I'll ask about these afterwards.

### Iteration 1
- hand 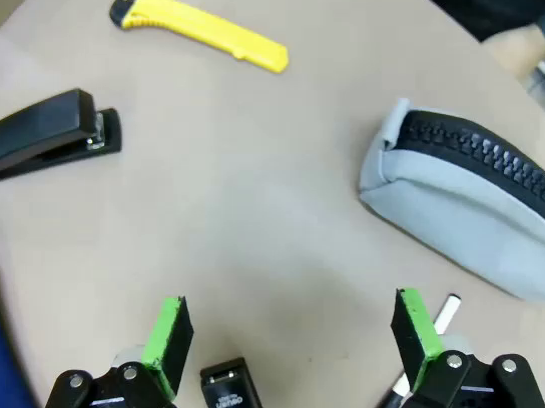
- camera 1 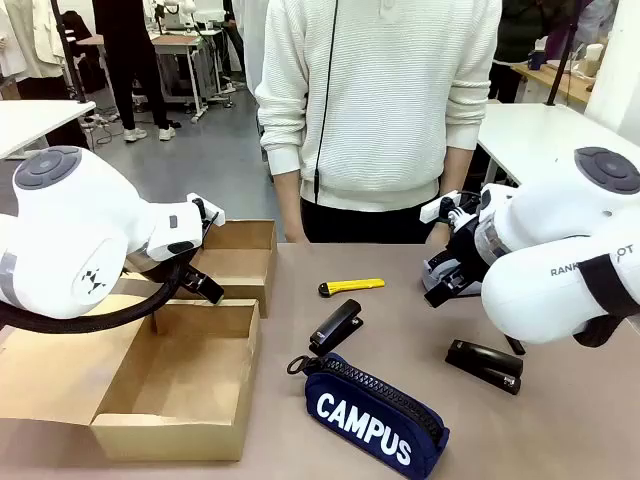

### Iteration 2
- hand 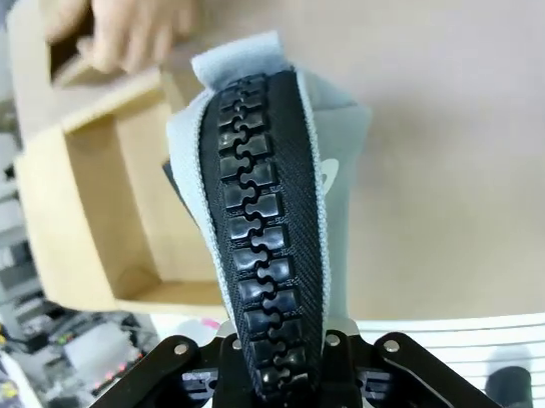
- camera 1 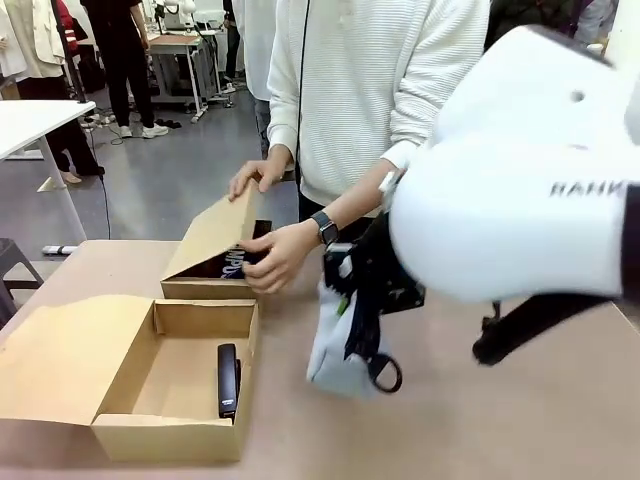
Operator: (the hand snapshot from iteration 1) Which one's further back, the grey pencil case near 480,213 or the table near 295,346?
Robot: The table
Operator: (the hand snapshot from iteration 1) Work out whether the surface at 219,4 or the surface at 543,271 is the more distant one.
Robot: The surface at 219,4
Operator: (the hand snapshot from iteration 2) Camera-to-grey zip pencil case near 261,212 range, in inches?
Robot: 3.5 inches
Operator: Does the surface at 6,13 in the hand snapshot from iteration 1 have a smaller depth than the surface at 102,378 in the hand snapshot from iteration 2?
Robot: Yes
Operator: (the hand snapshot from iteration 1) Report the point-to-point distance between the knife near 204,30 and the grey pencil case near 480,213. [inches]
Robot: 8.9 inches
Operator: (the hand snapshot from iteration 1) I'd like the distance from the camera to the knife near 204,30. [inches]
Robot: 9.7 inches
